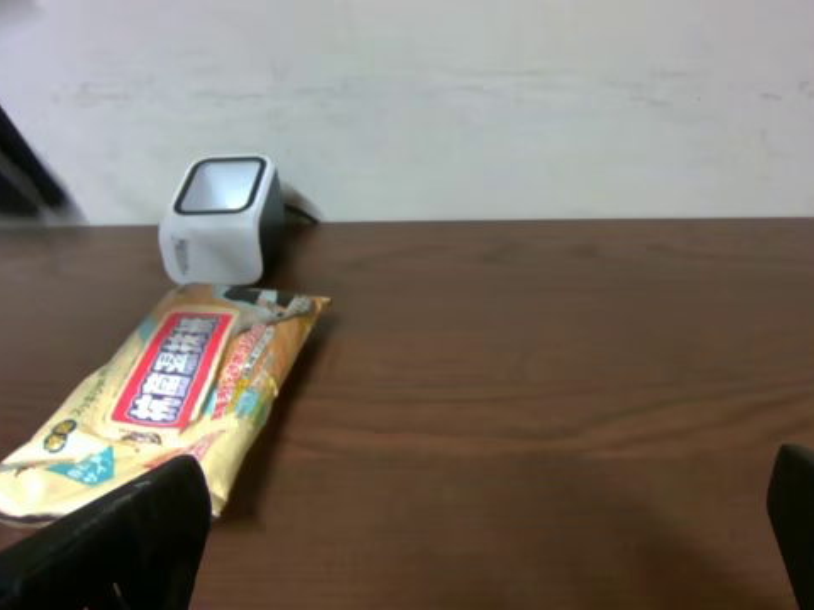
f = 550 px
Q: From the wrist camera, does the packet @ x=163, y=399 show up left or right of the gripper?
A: Left
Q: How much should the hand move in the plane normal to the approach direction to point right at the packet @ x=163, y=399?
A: 0.176 metres to the left, then 0.103 metres down
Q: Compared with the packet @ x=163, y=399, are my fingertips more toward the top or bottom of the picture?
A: Bottom
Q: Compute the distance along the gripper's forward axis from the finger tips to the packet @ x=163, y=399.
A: About 0.181 metres
